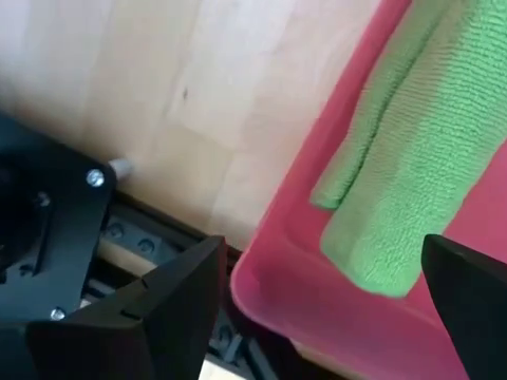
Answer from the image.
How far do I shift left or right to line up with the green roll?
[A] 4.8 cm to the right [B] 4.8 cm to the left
[A] 4.8 cm to the right
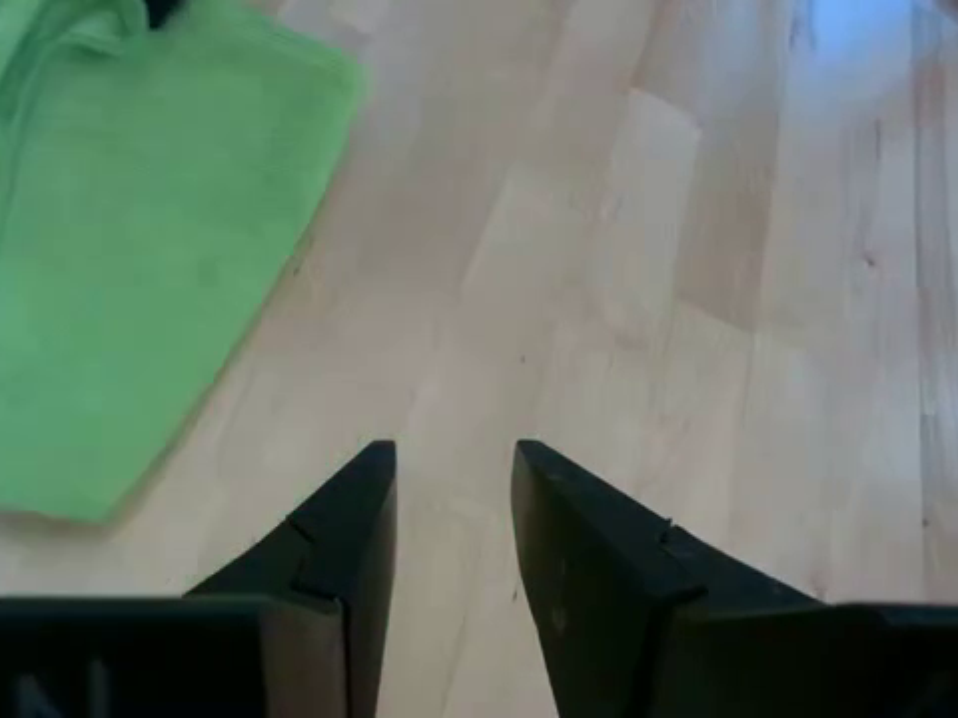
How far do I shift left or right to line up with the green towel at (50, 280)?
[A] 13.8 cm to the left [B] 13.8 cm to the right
[A] 13.8 cm to the left
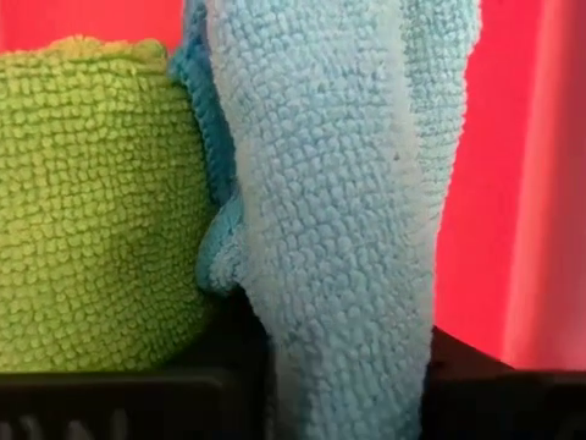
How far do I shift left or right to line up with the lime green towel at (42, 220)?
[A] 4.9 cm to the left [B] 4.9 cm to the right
[A] 4.9 cm to the left
